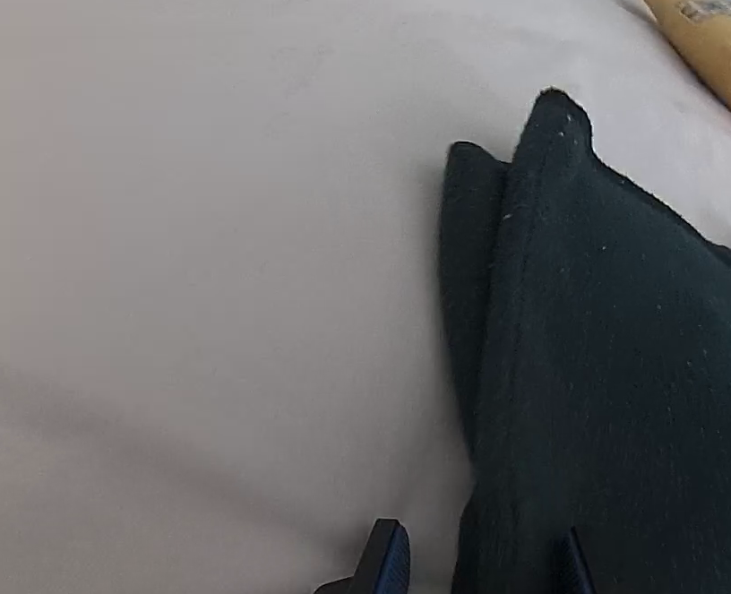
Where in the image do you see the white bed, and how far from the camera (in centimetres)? 95,228, 13.5 centimeters
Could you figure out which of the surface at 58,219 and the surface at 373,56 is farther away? the surface at 373,56
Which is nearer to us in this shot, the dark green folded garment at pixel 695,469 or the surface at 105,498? the surface at 105,498
